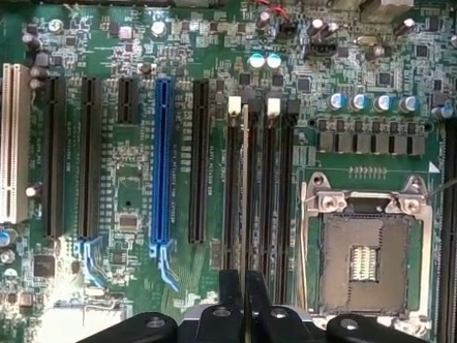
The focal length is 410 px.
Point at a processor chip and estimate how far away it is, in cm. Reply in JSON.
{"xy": [366, 247], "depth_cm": 23.1}
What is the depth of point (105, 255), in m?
0.23
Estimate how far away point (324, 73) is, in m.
0.23
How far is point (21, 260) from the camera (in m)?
0.23
